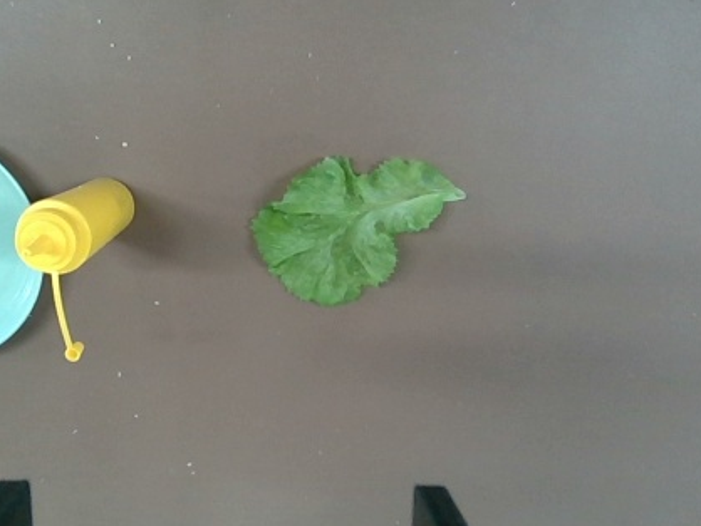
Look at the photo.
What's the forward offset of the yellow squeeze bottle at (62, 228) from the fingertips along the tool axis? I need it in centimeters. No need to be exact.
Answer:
23 cm
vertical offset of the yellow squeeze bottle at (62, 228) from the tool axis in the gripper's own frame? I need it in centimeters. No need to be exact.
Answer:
5 cm up
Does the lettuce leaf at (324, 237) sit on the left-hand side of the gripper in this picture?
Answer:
nope
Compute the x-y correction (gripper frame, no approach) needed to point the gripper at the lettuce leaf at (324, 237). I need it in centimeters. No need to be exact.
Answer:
6 cm right and 4 cm up
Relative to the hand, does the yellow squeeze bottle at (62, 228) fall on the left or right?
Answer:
left
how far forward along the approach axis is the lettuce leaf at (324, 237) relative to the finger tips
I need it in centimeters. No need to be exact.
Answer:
38 cm
